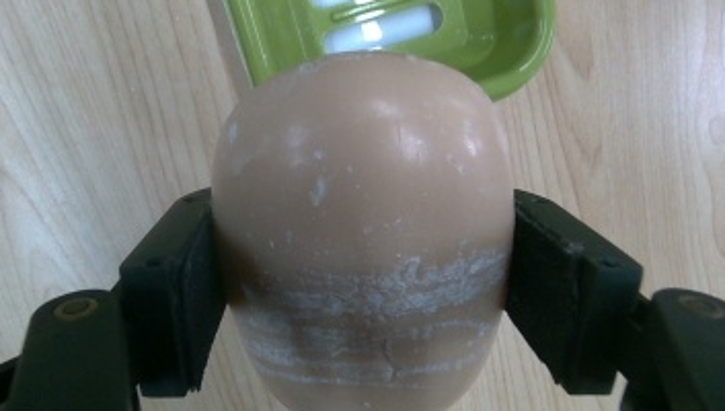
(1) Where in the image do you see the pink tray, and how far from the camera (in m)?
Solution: I'd need a view that shows the pink tray, and this one doesn't.
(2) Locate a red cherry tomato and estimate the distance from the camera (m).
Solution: There isn't a red cherry tomato in this view.
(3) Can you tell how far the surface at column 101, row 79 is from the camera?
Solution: 0.148 m
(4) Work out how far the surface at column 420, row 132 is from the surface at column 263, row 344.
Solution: 0.046 m
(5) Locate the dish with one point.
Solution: column 506, row 21
